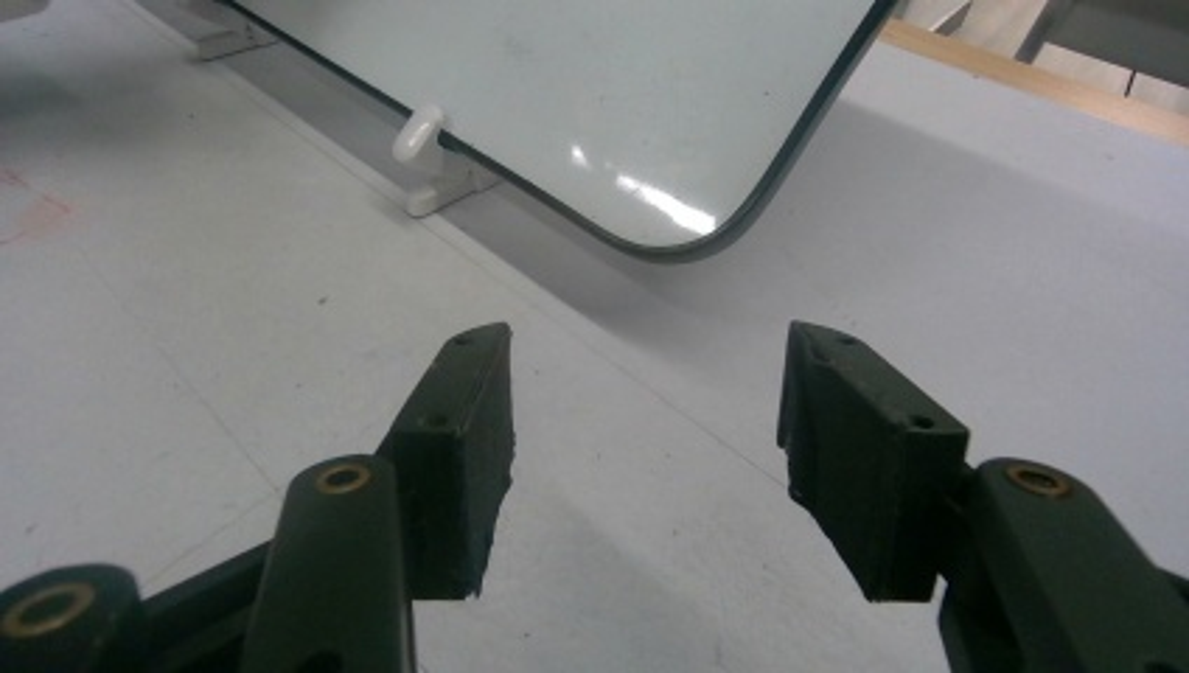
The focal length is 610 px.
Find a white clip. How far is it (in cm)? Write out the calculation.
Position in the image: (461, 178)
Endpoints: (401, 133), (455, 198)
Apparent span = √((455 − 401)² + (198 − 133)²) = 85 px
Real span ≈ 3.2 cm
Distance = focal length × real span / apparent span = 610 × 3.2 / 85 = 23.0 cm
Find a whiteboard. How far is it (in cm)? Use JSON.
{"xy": [640, 105], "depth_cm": 18.4}
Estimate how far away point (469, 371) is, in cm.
8.5
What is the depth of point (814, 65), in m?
0.17
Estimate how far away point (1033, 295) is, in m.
0.22
